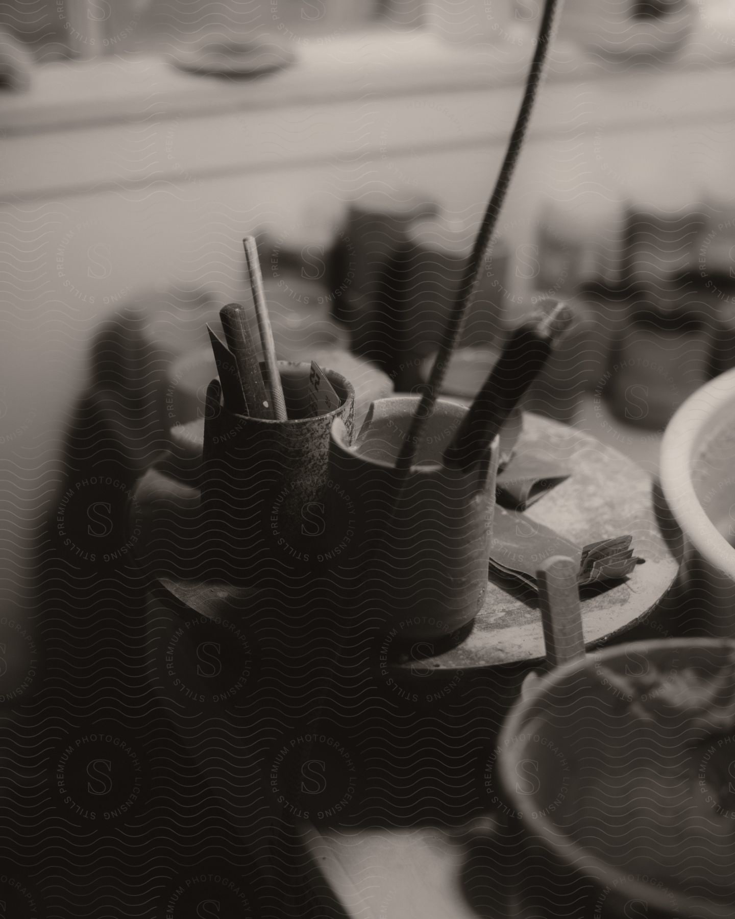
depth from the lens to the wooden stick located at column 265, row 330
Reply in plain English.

Around 597 mm.

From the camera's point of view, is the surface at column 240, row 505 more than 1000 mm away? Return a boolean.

False

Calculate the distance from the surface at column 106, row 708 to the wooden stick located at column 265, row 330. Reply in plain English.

Straight line: 280 mm.

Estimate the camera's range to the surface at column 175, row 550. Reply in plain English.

That's 618 mm.

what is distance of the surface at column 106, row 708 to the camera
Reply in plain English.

The depth is 739 mm.

